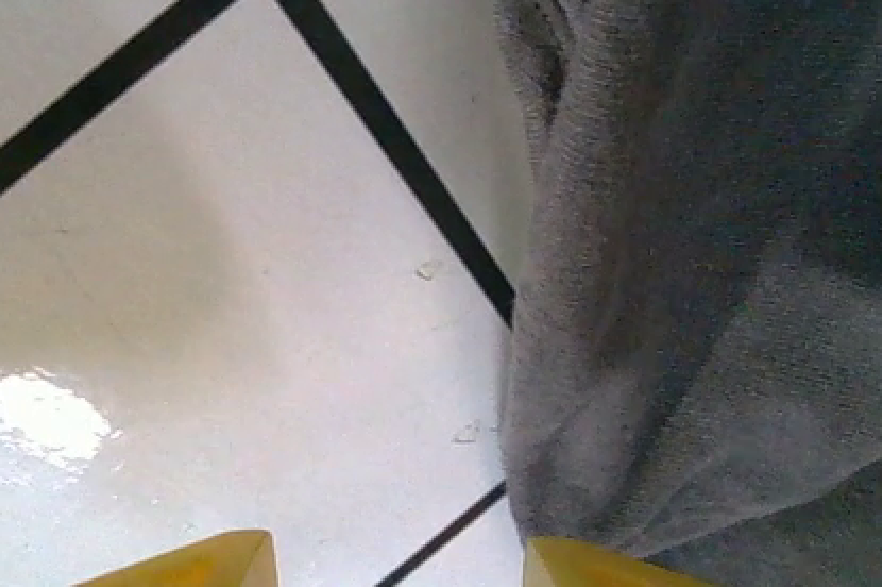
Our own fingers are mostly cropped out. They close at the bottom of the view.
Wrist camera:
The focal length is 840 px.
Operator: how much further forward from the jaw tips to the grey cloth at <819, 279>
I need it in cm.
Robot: 4.2 cm
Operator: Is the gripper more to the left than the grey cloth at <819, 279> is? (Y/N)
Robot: Y
